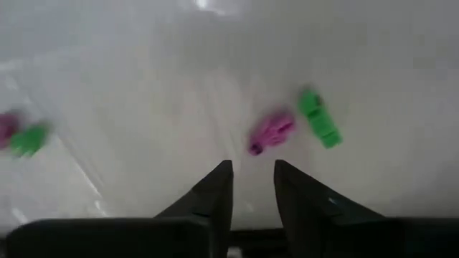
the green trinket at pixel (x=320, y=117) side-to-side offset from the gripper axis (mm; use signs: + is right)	+36
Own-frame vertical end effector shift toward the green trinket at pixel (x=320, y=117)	up
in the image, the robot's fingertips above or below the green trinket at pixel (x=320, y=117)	below
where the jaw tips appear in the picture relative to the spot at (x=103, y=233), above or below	above
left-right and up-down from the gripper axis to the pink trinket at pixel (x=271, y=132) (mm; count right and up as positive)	+12, +11
